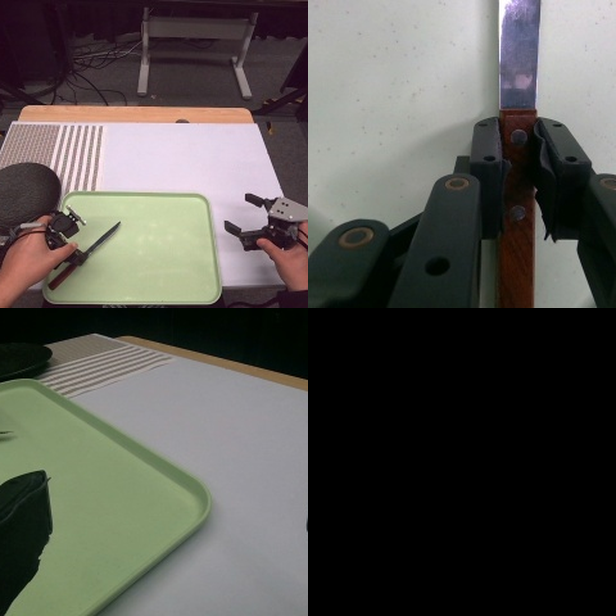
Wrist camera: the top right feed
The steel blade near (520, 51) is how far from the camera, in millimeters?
94
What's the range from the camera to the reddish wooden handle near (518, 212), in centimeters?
9.7
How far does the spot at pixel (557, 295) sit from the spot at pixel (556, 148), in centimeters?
8.4
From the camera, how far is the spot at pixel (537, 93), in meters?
0.098
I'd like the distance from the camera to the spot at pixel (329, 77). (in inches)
3.7
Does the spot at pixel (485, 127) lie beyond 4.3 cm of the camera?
yes
